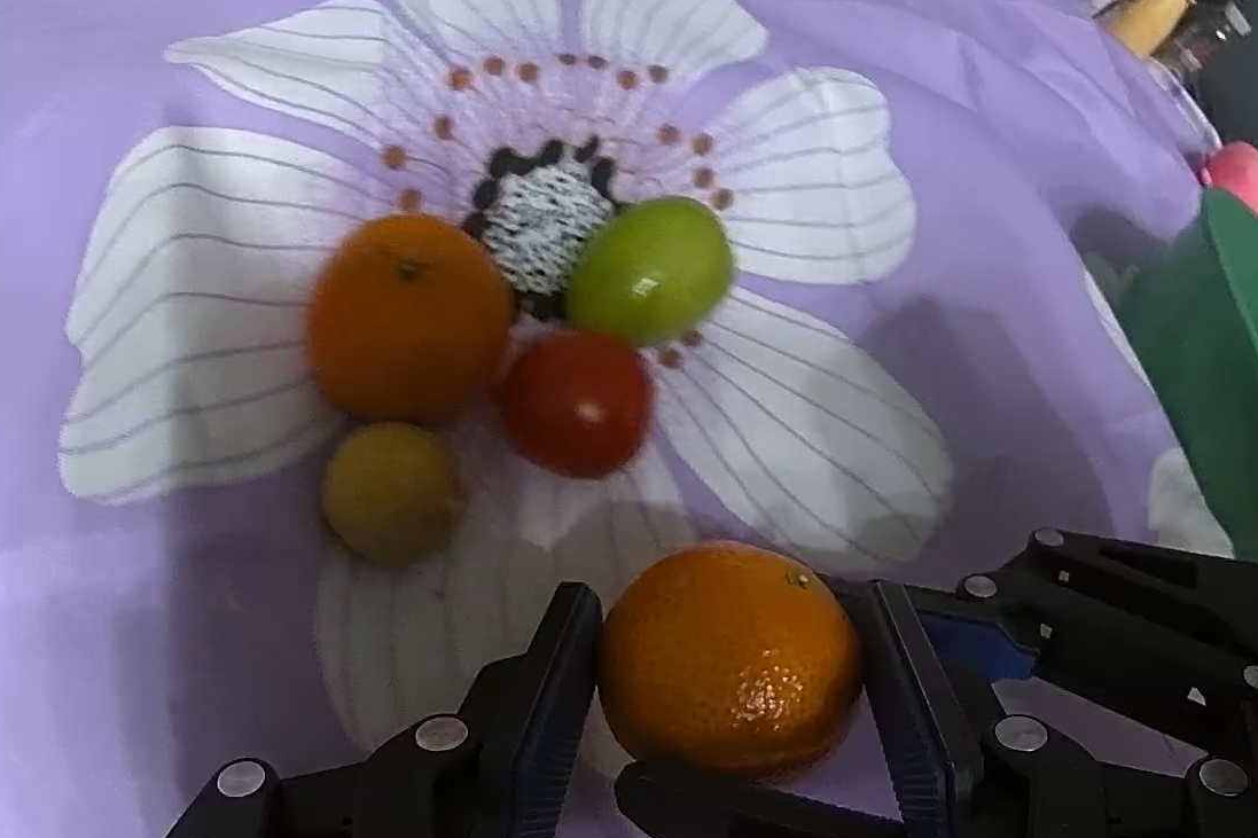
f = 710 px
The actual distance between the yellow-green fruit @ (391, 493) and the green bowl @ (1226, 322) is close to 10 inches.
